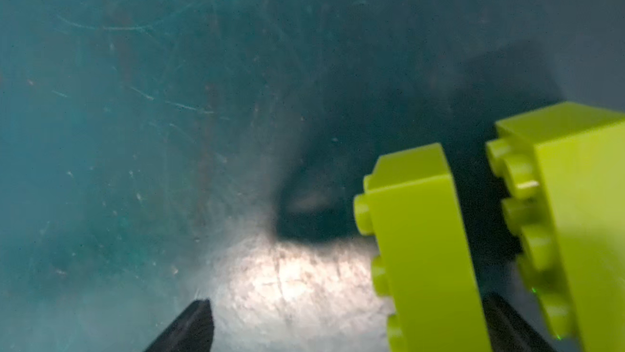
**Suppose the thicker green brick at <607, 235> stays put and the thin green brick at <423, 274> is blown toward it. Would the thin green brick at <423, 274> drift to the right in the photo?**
yes

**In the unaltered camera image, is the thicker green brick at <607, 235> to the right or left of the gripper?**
right

